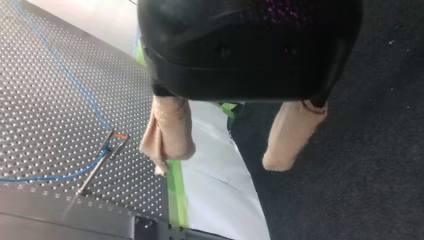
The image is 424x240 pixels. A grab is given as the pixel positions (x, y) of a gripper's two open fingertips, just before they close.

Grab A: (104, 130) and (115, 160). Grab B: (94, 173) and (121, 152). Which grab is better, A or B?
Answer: A

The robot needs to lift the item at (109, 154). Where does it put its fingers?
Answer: [[94, 141], [127, 147]]

